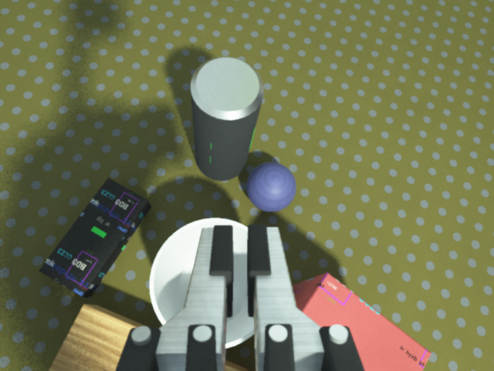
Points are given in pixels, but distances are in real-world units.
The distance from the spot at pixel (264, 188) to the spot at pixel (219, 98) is 10.6 centimeters.
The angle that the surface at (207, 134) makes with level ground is 90°.
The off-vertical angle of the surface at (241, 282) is 90°.
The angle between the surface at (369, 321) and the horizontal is 0°.
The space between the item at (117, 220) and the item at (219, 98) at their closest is 6.0 centimeters.
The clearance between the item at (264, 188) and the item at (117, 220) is 9.2 centimeters.
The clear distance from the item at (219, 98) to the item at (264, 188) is 1.1 centimeters.
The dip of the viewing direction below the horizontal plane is 70°.
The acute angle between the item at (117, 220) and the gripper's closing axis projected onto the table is 61°.
